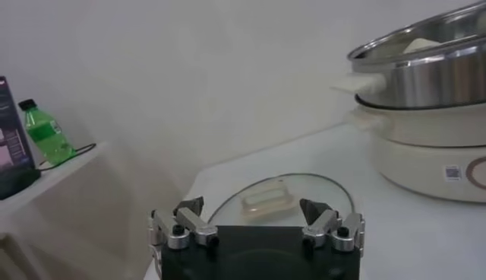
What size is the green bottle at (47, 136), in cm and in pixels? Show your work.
Physical size ≈ 16.7 cm
Edge pixels: (24, 100), (63, 161)
Apparent size = √((63 − 24)² + (161 − 100)²) = 72 px
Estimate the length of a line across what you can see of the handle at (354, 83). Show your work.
Physical size ≈ 7.6 cm
Edge pixels: (333, 83), (386, 83)
Apparent size = 386 − 333 = 53 px
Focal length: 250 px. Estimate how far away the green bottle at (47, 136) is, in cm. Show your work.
Depth = focal length × physical size / apparent size = 250 × 16.7 / 72 = 58.0 cm
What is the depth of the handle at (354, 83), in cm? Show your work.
Depth = focal length × physical size / apparent size = 250 × 7.6 / 53 = 35.8 cm
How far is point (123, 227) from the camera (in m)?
0.95
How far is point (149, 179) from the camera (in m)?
0.86
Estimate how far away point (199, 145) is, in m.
0.79
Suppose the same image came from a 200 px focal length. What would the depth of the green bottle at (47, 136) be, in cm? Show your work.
Depth = focal length × physical size / apparent size = 200 × 16.7 / 72 = 46.4 cm
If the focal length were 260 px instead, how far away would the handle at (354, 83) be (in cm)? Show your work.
Depth = focal length × physical size / apparent size = 260 × 7.6 / 53 = 37.3 cm
